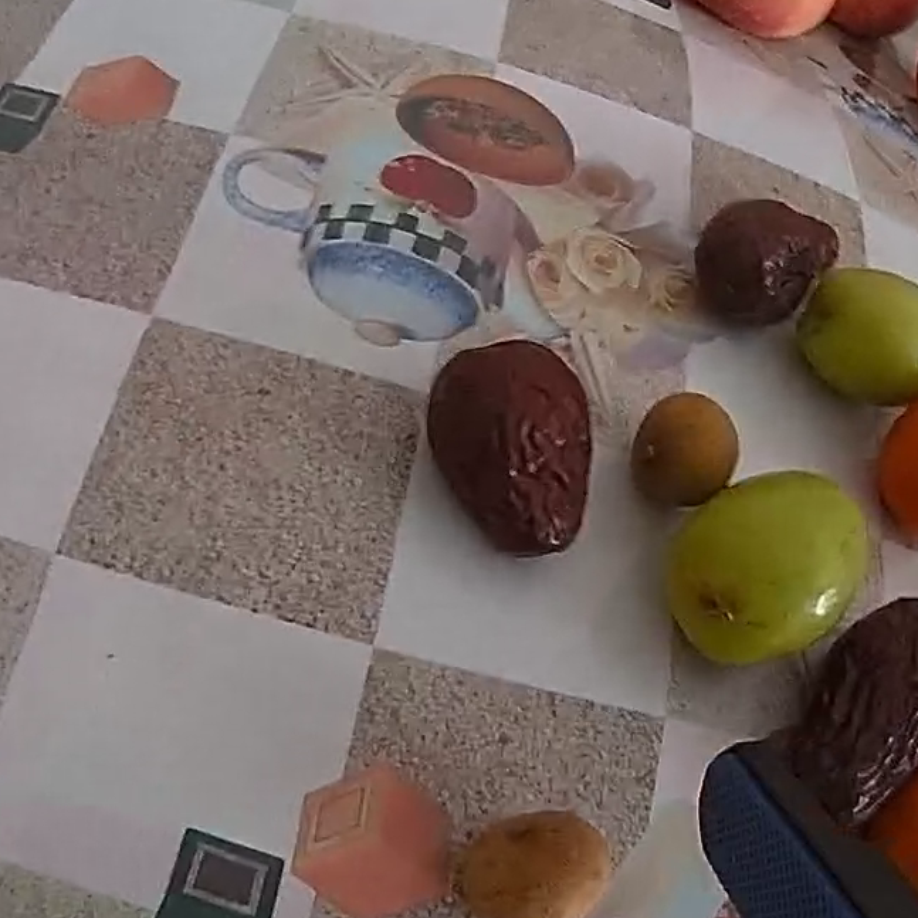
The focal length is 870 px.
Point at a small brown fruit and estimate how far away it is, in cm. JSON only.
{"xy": [683, 450], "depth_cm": 18.0}
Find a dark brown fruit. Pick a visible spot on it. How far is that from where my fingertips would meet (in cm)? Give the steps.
Where the fingertips would meet: pixel (329, 711), depth ~ 13.1 cm
Dark brown fruit: pixel (510, 424), depth ~ 16.8 cm
Forward = object depth - fingertip depth = 16.8 - 13.1 = 3.7 cm
Right of the fingertips ~ 3.5 cm
Down from the fingertips ~ -4.6 cm
Distance = sqrt(forward**2 + right**2 + down**2) = sqrt(3.7**2 + 3.5**2 + (-4.6)**2) = 6.9 cm
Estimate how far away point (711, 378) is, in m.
0.216
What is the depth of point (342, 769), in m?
0.163
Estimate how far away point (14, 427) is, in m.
0.182
